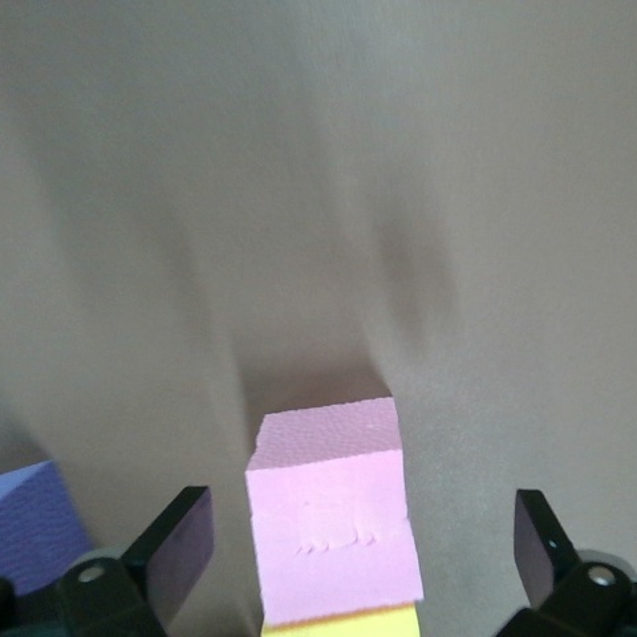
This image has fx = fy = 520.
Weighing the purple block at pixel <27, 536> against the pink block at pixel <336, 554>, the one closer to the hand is the pink block.
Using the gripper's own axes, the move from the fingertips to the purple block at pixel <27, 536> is 5.5 inches to the left, 1.1 inches down and 1.6 inches forward.
